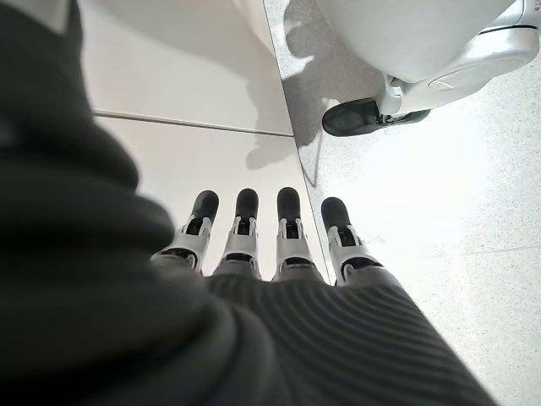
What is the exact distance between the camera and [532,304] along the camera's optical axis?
408 mm

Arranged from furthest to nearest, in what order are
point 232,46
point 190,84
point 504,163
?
point 504,163 > point 232,46 > point 190,84

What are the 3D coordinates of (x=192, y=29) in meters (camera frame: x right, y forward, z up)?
(-0.050, 0.220, 0.155)

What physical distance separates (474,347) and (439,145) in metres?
0.38

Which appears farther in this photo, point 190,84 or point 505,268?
point 505,268

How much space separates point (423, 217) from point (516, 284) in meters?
0.18

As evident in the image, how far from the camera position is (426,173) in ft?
1.47

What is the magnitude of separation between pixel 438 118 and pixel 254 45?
1.097ft

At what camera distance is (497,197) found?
40.9 cm

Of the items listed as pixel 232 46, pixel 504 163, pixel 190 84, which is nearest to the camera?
pixel 190 84

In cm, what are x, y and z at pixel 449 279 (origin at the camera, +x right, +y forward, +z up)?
(37.2, 46.1, -13.9)

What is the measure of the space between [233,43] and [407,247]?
0.46 metres

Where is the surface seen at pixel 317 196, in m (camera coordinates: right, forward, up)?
(0.145, 0.527, 0.018)

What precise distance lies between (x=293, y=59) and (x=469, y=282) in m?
0.53

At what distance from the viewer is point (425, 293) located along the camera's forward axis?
48.2 cm

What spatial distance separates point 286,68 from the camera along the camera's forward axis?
500 millimetres

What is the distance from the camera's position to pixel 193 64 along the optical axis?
0.21 m

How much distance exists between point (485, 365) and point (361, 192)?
39.3cm

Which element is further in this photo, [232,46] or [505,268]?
[505,268]

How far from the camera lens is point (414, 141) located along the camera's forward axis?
447 mm

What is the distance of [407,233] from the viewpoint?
0.48m

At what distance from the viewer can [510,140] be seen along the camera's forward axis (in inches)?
15.27

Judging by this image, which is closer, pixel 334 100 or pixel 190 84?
pixel 190 84
